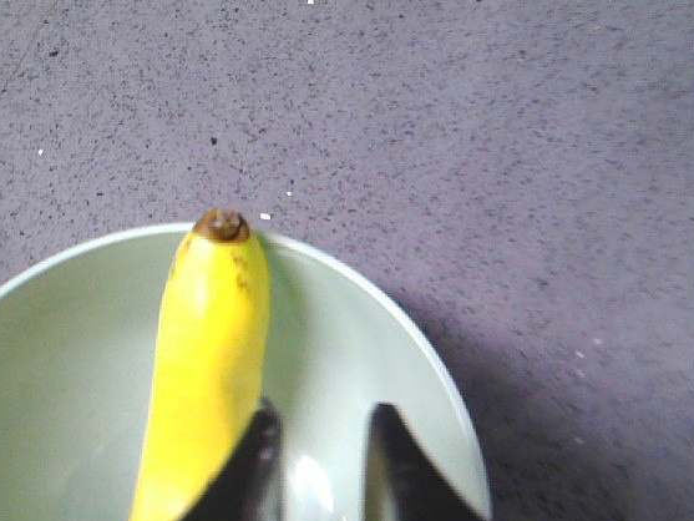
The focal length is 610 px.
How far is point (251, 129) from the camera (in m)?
0.35
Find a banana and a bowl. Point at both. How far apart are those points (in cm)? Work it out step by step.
Banana: pixel (214, 302), depth: about 20.3 cm
Bowl: pixel (29, 395), depth: about 24.2 cm
Gap in the image plane: about 8.7 cm
Depth gap = 24.2 - 20.3 = 3.9 cm
Straight-line distance = sqrt(gap in the image plane^2 + depth gap^2) = sqrt(8.7^2 + 3.9^2) = 9.5 cm
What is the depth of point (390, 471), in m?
0.09
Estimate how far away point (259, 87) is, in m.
0.37
